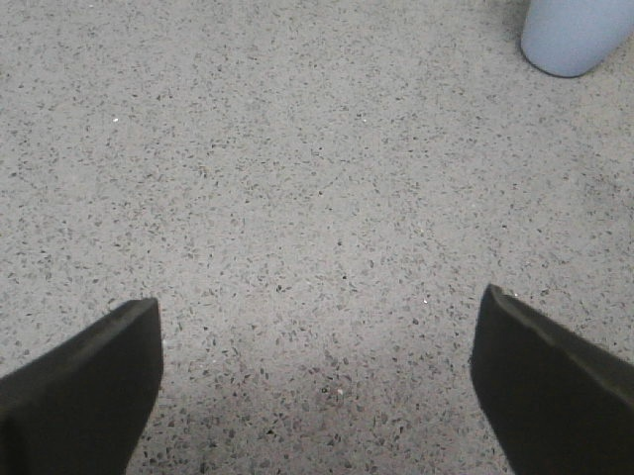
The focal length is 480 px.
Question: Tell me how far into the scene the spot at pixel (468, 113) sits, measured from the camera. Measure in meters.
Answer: 0.322 m

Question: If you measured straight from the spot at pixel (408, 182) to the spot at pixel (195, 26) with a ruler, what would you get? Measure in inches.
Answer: 7.3 in

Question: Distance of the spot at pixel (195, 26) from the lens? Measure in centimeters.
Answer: 33.8 cm

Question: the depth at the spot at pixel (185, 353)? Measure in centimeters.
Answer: 22.0 cm

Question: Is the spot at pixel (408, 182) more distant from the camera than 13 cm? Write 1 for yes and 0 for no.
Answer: 1

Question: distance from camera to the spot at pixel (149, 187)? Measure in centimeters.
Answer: 26.4 cm

